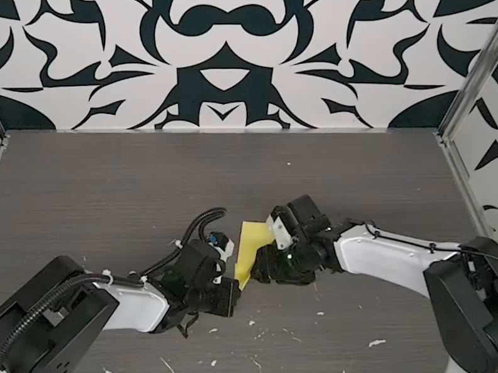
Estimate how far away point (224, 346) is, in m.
0.888
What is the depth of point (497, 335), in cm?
49.2
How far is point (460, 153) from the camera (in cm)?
126.9
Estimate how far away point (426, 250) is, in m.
0.568
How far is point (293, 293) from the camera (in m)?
0.953
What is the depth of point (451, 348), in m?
0.528
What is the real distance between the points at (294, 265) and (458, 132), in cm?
72.5
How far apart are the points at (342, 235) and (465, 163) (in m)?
0.731
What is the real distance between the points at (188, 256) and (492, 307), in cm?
41.4
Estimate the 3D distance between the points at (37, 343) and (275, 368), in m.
0.522
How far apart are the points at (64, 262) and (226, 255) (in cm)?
39.5
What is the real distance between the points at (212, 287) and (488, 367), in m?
0.449
